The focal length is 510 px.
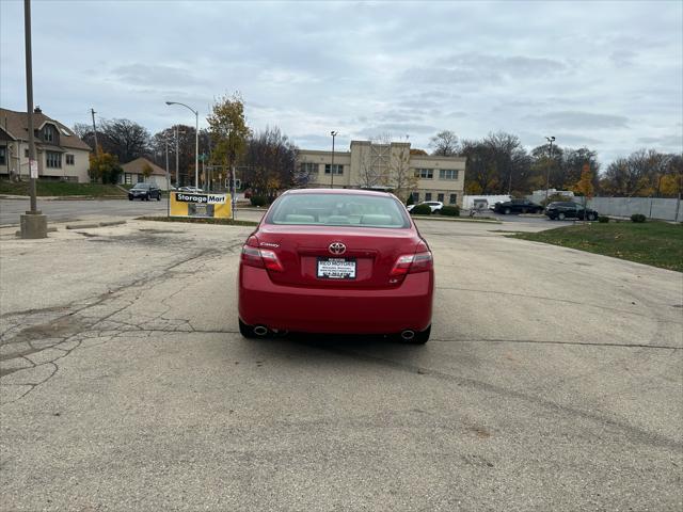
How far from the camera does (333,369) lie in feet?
14.4

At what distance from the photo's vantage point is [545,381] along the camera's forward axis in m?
4.36

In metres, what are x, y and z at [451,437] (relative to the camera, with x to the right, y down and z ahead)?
(0.71, 1.17, 3.27)

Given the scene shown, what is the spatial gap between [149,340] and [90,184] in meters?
56.1

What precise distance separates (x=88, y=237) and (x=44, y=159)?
51.1 meters

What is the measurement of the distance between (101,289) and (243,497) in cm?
560

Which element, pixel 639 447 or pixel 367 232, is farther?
pixel 367 232

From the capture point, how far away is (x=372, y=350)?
4.93 meters

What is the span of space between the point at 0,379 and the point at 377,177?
6946cm

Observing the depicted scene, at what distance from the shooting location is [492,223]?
129 feet

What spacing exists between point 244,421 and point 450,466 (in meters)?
1.35

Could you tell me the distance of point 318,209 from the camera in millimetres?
5164

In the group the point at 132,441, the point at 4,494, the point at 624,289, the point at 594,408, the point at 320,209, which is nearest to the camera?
the point at 4,494

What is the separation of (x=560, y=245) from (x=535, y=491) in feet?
58.6

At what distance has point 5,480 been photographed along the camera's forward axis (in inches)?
105

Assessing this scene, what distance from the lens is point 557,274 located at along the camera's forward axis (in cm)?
1081

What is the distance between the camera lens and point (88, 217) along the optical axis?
862 inches

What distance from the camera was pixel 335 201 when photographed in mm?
5406

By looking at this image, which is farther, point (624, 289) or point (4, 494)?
point (624, 289)

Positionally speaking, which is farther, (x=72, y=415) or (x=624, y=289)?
(x=624, y=289)

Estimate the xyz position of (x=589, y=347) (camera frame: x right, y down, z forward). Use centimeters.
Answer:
(268, 98, 549)

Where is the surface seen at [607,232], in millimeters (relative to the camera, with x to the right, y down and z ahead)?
(11333, -1022, 21656)

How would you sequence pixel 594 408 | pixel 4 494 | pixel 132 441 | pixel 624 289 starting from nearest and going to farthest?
pixel 4 494 < pixel 132 441 < pixel 594 408 < pixel 624 289
